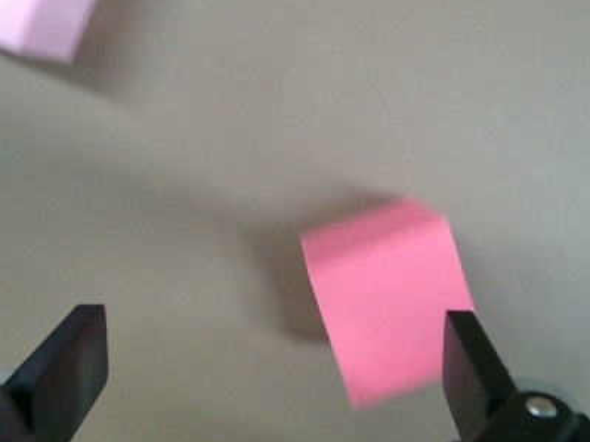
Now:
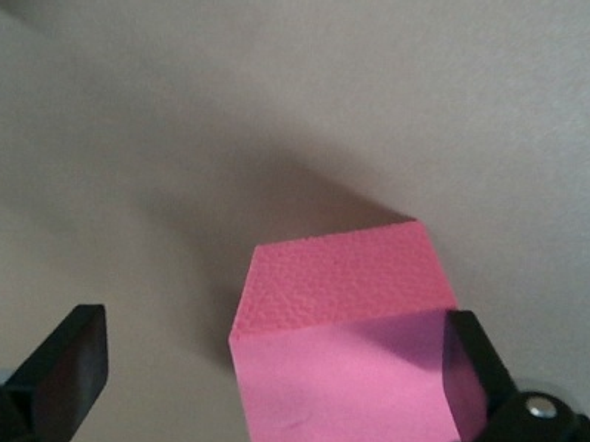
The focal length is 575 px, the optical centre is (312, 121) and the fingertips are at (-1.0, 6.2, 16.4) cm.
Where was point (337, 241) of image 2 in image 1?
[361, 226]
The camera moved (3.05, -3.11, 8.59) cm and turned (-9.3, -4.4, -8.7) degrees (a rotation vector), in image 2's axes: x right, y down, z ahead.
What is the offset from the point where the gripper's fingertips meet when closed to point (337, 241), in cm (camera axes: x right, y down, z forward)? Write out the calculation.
In image 1: (361, 226)
Lens distortion: small
With the camera's turn undone = (361, 226) rotated by (9.3, 4.4, 8.7) degrees = (395, 142)
Shift in y = 142 - 241 = -99 px
Pixels from centre = 142 - 121 = 21 px
Depth = (focal length * move down - pixels from centre * move ahead) / shift = (575 * (-3.11) - 21 * 8.59) / (-99) = (-1788.25 - 180.39) / (-99) = -1968.64 / (-99) = 19.9 cm
Right of the camera = (x - centre x) * depth / focal length = (337 - 312) * 19.9 / 575 = 0.9 cm
Down from the camera = (y - centre y) * depth / focal length = (241 - 121) * 19.9 / 575 = 4.2 cm
From the fingertips = (right, down, depth) - fingertips = (0.9, 4.2, 19.9) - (-1.0, 6.2, 16.4) = (1.9, -2.0, 3.5) cm
Would the fingertips close on that exact spot? no
